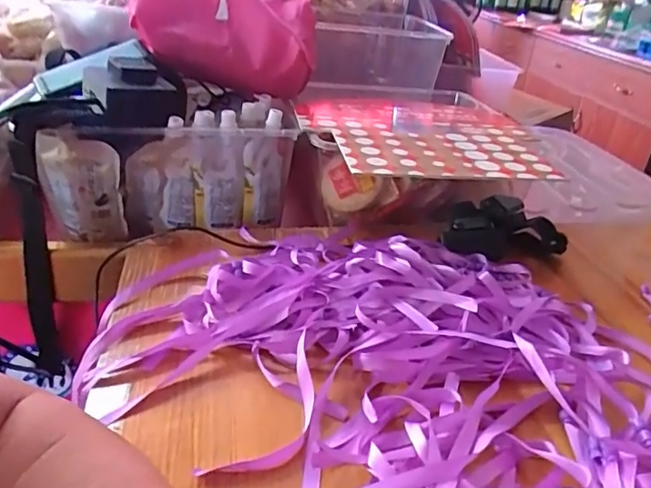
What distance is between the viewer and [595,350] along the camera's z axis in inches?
16.69

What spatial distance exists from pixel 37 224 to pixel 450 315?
429 millimetres

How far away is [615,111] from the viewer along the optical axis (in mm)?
2275

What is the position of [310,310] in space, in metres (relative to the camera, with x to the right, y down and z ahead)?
(-0.012, 0.055, 0.436)

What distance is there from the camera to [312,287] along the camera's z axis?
45.6cm

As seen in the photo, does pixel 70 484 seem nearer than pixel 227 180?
Yes

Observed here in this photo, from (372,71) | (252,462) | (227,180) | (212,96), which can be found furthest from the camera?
(372,71)

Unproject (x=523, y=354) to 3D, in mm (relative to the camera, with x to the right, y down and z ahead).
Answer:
(147, 82, 384)

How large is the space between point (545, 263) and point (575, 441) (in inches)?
10.54

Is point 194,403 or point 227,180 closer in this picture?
point 194,403

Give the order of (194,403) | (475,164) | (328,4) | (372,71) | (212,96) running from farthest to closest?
(372,71)
(328,4)
(212,96)
(475,164)
(194,403)

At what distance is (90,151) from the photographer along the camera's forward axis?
1.909ft

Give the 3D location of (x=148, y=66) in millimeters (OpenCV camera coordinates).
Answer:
(-199, -201, 618)

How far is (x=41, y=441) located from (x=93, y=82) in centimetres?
43.1

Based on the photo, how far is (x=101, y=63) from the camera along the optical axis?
1.957 feet

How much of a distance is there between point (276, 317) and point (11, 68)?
2.133ft

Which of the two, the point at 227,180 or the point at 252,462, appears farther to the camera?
the point at 227,180

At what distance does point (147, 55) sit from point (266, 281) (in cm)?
34.0

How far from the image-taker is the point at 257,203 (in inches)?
26.02

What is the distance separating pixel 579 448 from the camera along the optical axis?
13.73 inches

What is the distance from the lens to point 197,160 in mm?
608

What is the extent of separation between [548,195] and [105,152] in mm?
627

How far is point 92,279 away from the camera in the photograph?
1.985ft
